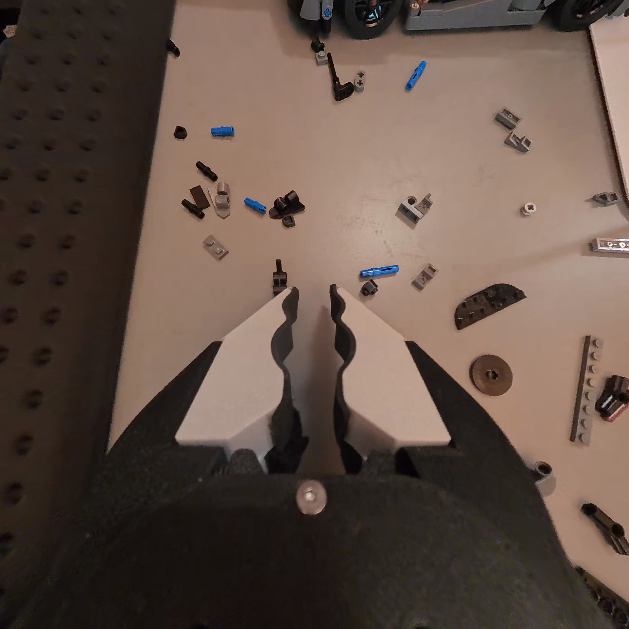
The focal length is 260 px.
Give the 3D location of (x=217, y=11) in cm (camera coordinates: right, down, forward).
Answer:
(-7.7, -24.1, 21.0)

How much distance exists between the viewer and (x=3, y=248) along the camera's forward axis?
0.492 feet

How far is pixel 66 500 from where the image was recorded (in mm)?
132

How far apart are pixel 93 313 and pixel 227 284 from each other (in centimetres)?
7.4

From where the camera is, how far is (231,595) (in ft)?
0.127

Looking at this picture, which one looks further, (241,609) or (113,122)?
(113,122)

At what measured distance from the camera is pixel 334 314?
125mm

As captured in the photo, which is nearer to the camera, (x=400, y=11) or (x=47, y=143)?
(x=47, y=143)

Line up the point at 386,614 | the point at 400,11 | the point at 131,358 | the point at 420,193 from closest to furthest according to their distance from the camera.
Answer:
the point at 386,614 < the point at 131,358 < the point at 420,193 < the point at 400,11

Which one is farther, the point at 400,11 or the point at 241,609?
the point at 400,11

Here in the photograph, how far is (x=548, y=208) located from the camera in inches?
7.07

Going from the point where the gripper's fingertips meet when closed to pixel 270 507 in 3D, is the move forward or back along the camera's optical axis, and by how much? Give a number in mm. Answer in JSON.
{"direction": "back", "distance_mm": 105}

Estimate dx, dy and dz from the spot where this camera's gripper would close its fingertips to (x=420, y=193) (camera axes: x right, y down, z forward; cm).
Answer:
(7.2, -6.8, 2.9)

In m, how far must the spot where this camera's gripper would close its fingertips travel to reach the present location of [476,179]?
0.141

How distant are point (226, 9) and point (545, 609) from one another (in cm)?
34.9

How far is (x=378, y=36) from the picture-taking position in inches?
8.13

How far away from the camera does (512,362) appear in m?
0.160

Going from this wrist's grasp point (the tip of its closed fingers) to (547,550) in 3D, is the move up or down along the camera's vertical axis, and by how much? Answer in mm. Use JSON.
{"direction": "down", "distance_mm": 56}

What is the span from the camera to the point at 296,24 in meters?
0.208

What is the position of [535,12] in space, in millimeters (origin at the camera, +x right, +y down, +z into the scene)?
(163, -223, 194)

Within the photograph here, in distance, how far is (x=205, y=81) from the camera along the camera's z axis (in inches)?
7.78

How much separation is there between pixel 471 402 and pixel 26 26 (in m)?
0.341

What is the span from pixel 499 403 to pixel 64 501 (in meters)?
0.238

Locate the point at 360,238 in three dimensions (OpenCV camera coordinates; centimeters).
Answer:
(3.0, -5.1, 17.5)

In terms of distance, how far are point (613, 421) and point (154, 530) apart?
0.736 ft

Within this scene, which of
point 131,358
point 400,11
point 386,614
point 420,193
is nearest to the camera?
point 386,614

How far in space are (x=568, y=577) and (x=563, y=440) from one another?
15.1 centimetres
